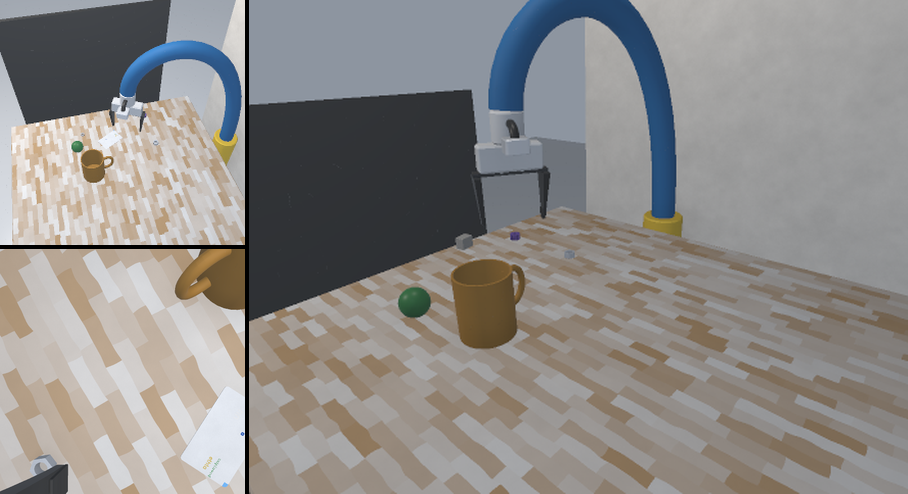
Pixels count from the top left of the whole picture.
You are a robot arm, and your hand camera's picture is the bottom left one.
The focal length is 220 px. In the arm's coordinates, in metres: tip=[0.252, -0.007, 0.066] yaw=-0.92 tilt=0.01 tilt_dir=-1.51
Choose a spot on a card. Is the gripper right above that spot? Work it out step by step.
Card: at (225, 436)
Going straight down, the gripper lands at: (156, 432)
Gap right in the image ≈ 0.069 m
Gap up in the image ≈ -0.004 m
Image right, in the arm's axes = (cos(yaw), sin(yaw)) = (cos(-0.92), sin(-0.92)) = (0.606, -0.796)
Image up, in the arm's axes = (-sin(yaw), cos(yaw)) = (0.796, 0.606)
Move = gap right × image right + gap up × image up = 0.069 × (0.606, -0.796) + (-0.004) × (0.796, 0.606) = (0.039, -0.057) m
New position = tip + move = (0.252, -0.007) + (0.039, -0.057) = (0.291, -0.064) m
Distance to move = √(0.039² + (-0.057)²) = 0.069 m
Lined up (within 0.02 m)? 0.069 ≥ 0.02, so no
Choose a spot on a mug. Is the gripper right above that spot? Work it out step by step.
Mug: at (243, 274)
Going straight down, the gripper lands at: (156, 432)
Gap right in the image ≈ 0.061 m
Gap up in the image ≈ 0.127 m
Image right, in the arm's axes = (cos(yaw), sin(yaw)) = (cos(-0.92), sin(-0.92)) = (0.606, -0.796)
Image up, in the arm's axes = (-sin(yaw), cos(yaw)) = (0.796, 0.606)
Move = gap right × image right + gap up × image up = 0.061 × (0.606, -0.796) + 0.127 × (0.796, 0.606) = (0.138, 0.028) m
New position = tip + move = (0.252, -0.007) + (0.138, 0.028) = (0.390, 0.021) m
Distance to move = √(0.138² + 0.028²) = 0.141 m
Lined up (within 0.02 m)? 0.141 ≥ 0.02, so no
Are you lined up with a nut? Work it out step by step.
Nut: at (37, 463)
Going straight down, the gripper lands at: (156, 432)
Gap right in the image ≈ -0.113 m
Gap up in the image ≈ -0.027 m
Image right, in the arm's axes = (cos(yaw), sin(yaw)) = (cos(-0.92), sin(-0.92)) = (0.606, -0.796)
Image up, in the arm's axes = (-sin(yaw), cos(yaw)) = (0.796, 0.606)
Move = gap right × image right + gap up × image up = -0.113 × (0.606, -0.796) + (-0.027) × (0.796, 0.606) = (-0.090, 0.074) m
New position = tip + move = (0.252, -0.007) + (-0.090, 0.074) = (0.162, 0.067) m
Distance to move = √((-0.090)² + 0.074²) = 0.117 m
Lined up (within 0.02 m)? 0.117 ≥ 0.02, so no
